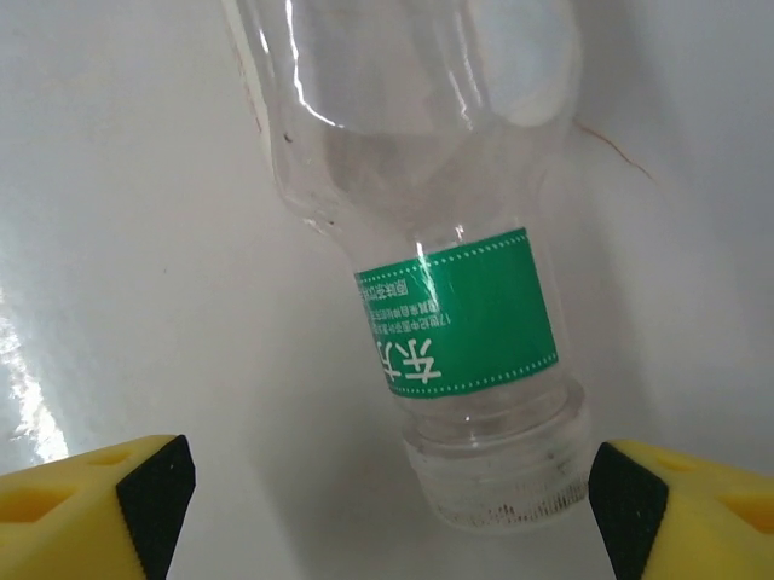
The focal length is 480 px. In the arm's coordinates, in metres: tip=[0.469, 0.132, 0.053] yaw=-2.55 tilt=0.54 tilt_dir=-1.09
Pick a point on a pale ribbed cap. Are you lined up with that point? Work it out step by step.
Pale ribbed cap: at (502, 477)
Where the gripper would land: (381, 421)
Error right in the image ≈ 0.021 m
Error up in the image ≈ -0.002 m
Image right, in the arm's axes = (cos(yaw), sin(yaw)) = (cos(-2.55), sin(-2.55)) = (-0.830, -0.558)
Image up, in the arm's axes = (-sin(yaw), cos(yaw)) = (0.558, -0.830)
Move = error right * image right + error up * image up = 0.021 * (-0.830, -0.558) + (-0.002) * (0.558, -0.830) = (-0.019, -0.010) m
Target = tip + move = (0.469, 0.132) + (-0.019, -0.010) = (0.450, 0.122) m
Length of the move = sqrt((-0.019)^2 + (-0.010)^2) = 0.021 m
Lined up (within 0.02 m)? 0.021 >= 0.02, so no
